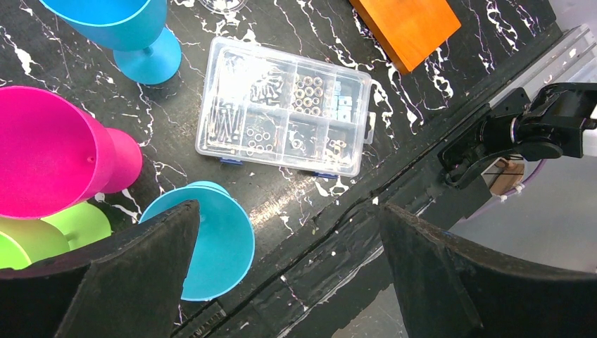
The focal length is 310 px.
- closer to camera (the point at (x=30, y=193) vs the point at (x=174, y=41)): point at (x=30, y=193)
- range to the point at (x=486, y=82) (mm): 492
- the point at (x=536, y=232) camera distance (mm): 522
- further back: the point at (x=386, y=267) or the point at (x=202, y=100): point at (x=386, y=267)
- range to the point at (x=343, y=179) (mm): 428
- the point at (x=202, y=100) distance from the point at (x=343, y=179) (mm): 214
